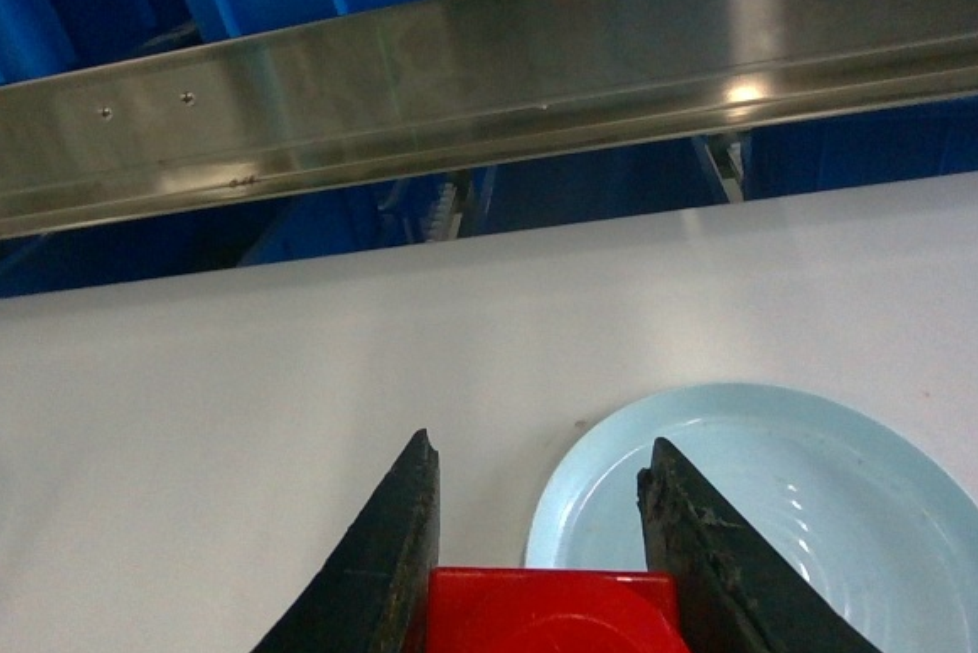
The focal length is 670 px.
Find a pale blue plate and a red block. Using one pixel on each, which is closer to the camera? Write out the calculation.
Pale blue plate: pixel (835, 507), depth ~ 29.1 cm
Red block: pixel (542, 633), depth ~ 6.8 cm
Comparison: 6.8 < 29.1
Answer: red block
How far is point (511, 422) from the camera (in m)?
0.366
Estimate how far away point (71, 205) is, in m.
0.453
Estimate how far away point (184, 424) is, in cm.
41.8
